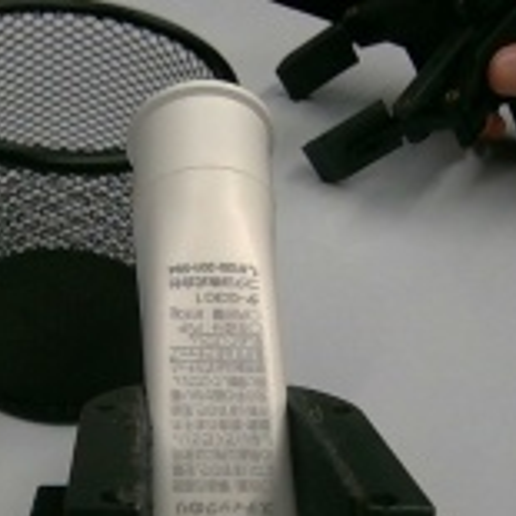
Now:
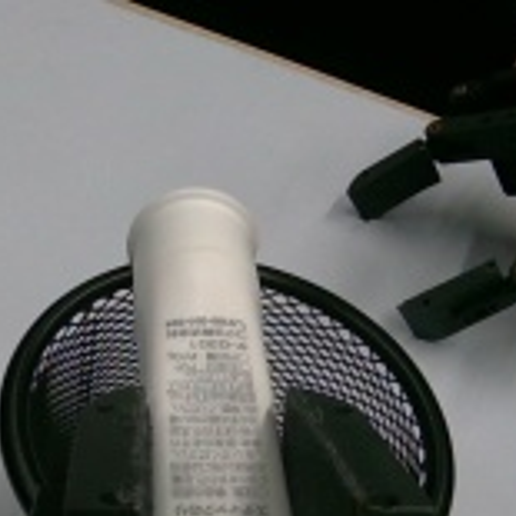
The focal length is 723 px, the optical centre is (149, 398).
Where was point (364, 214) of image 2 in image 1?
[293, 95]
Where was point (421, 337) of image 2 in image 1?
[325, 181]
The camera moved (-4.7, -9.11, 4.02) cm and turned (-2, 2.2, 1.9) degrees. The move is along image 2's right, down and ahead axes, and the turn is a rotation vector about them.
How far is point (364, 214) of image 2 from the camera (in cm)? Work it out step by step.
In image 1: (293, 95)
Lens distortion: small
Without the rotation = (293, 95) rotated by (2, -2.2, -1.9) degrees = (256, 63)
Shift in y = 63 - 214 = -151 px
Pixels from centre = 63 - 398 = -335 px
Depth = (focal length * move down - pixels from centre * move ahead) / shift = (723 * (-9.11) - (-335) * 4.02) / (-151) = (-6586.53 - (-1346.7)) / (-151) = -5239.83 / (-151) = 34.7 cm
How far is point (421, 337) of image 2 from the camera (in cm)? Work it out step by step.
In image 1: (325, 181)
Lens distortion: small
Without the rotation = (325, 181) rotated by (2, -2.2, -1.9) degrees = (290, 150)
Shift in y = 150 - 337 = -187 px
Pixels from centre = 150 - 398 = -248 px
Depth = (focal length * move down - pixels from centre * move ahead) / shift = (723 * (-9.11) - (-248) * 4.02) / (-187) = (-6586.53 - (-996.96)) / (-187) = -5589.57 / (-187) = 29.9 cm
